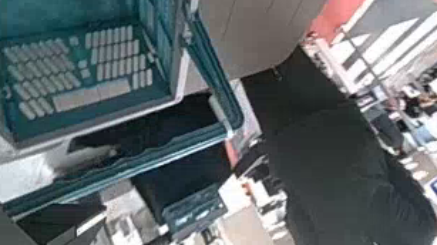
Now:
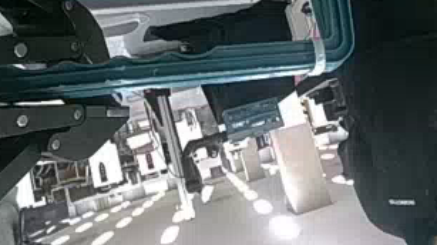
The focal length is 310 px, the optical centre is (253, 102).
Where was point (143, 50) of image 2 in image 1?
[68, 162]
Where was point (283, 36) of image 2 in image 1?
[212, 124]
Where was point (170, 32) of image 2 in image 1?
[97, 138]
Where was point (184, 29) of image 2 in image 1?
[112, 133]
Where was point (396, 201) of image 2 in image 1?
out of view
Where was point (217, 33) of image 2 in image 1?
[146, 132]
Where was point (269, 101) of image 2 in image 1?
[209, 190]
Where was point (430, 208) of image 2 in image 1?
out of view
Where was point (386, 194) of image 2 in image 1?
out of view
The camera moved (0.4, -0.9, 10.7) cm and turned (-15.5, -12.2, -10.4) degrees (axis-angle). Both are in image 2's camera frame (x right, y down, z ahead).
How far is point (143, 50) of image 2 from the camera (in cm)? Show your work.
Match in image 1: (68, 162)
Lens distortion: small
Without the rotation = (68, 162) rotated by (15.5, 12.2, 10.4) degrees = (149, 50)
Disparity in x = 149 - 143 = 6 px, too small to triangulate
Depth ≈ 264.9 cm
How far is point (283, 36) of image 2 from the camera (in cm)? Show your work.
Match in image 1: (212, 124)
Lens distortion: small
Without the rotation = (212, 124) rotated by (15.5, 12.2, 10.4) degrees = (283, 38)
Disparity in y = 38 - 36 = 2 px, too small to triangulate
Depth ≈ 228.5 cm
